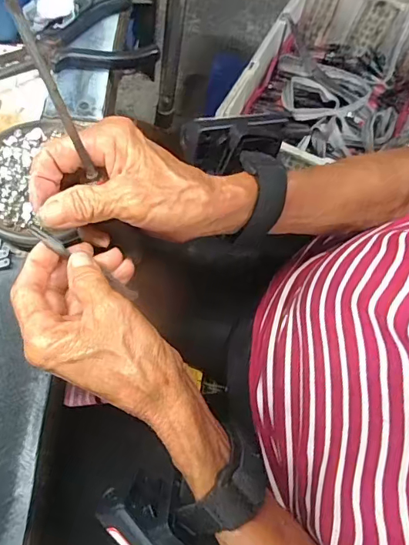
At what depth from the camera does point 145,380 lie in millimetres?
204

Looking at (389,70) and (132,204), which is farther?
(389,70)

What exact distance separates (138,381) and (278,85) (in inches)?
40.76

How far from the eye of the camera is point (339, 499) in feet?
0.855

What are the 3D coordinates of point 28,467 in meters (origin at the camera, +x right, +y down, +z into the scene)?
(-0.107, 0.119, 0.238)

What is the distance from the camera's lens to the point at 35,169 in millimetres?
240

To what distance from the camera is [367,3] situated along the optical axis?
1076mm

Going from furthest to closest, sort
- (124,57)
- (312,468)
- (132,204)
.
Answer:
1. (124,57)
2. (312,468)
3. (132,204)

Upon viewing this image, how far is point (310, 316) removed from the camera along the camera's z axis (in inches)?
13.00

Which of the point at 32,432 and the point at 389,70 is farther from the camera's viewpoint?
the point at 389,70

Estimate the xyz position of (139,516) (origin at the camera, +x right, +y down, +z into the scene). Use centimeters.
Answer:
(-3.6, 13.0, 21.7)

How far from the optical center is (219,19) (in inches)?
55.05

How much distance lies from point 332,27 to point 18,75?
3.196 ft

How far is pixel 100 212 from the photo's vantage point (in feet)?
0.796

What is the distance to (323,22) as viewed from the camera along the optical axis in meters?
1.145

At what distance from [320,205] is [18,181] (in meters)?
0.222

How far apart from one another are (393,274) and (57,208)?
0.198m

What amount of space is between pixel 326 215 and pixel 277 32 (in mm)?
812

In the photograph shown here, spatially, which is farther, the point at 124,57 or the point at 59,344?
the point at 124,57

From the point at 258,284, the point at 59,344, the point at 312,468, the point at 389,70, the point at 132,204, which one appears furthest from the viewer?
the point at 389,70

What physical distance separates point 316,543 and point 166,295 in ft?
0.793

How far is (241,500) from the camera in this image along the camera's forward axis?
217mm

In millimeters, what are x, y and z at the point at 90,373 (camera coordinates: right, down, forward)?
(-59, 52, 209)
